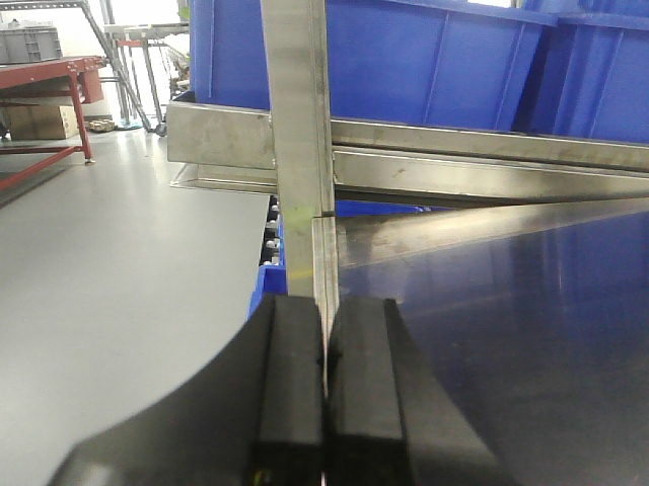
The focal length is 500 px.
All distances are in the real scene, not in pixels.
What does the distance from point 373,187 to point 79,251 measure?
1.956m

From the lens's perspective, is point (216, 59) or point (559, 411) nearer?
point (559, 411)

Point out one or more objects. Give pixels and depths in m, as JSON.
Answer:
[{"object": "steel post", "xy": [294, 131], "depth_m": 0.534}]

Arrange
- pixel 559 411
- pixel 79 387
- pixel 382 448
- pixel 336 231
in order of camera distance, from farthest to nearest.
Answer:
pixel 79 387, pixel 336 231, pixel 559 411, pixel 382 448

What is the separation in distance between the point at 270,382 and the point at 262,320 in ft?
0.066

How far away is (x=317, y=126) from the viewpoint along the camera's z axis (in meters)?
0.537

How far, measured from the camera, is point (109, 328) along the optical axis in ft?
5.498

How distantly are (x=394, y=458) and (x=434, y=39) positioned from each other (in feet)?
2.071

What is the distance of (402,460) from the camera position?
0.069 metres

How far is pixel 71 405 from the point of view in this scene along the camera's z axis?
1.360 meters

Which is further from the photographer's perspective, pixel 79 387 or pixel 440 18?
pixel 79 387

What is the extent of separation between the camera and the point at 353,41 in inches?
24.76

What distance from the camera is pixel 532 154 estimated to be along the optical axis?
0.618 meters

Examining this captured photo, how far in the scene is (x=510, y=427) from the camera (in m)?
0.276

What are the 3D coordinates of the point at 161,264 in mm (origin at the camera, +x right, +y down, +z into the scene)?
(-624, 181, 2090)

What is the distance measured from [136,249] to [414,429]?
232.3 centimetres

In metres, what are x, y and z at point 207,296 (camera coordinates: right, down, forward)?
(-0.387, 0.277, 1.856)

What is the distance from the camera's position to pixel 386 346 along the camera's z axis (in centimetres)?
9.4
